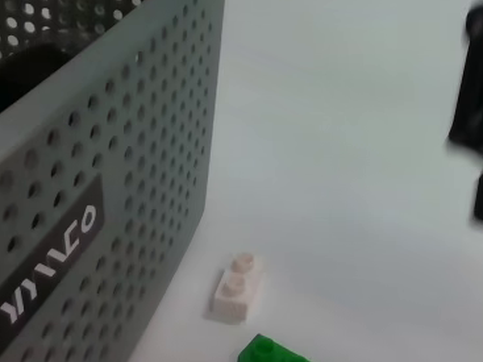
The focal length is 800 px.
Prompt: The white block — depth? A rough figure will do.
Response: around 35 cm

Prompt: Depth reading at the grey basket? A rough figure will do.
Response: around 22 cm

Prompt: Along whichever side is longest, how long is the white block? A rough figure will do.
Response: around 3 cm

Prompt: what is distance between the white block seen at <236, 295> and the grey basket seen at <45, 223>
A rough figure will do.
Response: around 15 cm

